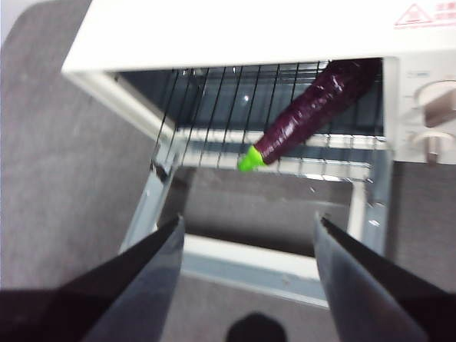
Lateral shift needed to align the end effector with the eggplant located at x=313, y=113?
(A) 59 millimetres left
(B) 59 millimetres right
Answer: (B)
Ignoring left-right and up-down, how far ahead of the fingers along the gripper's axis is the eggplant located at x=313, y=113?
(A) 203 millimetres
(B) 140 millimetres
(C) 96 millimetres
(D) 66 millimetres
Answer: (A)
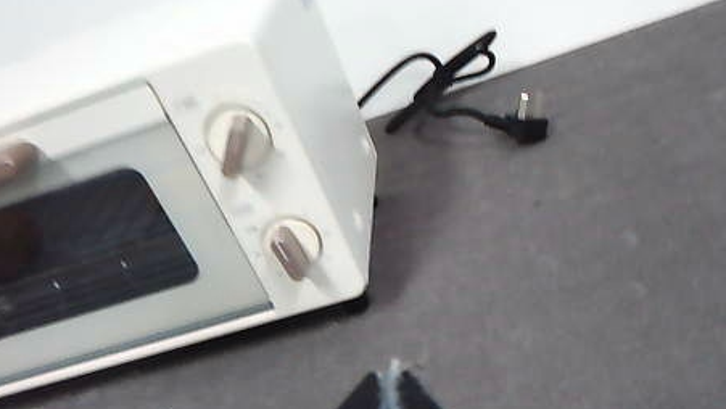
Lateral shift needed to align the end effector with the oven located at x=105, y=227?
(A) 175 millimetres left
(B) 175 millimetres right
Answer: (A)
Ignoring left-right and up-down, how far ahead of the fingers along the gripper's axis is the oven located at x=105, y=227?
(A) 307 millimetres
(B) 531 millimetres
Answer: (A)
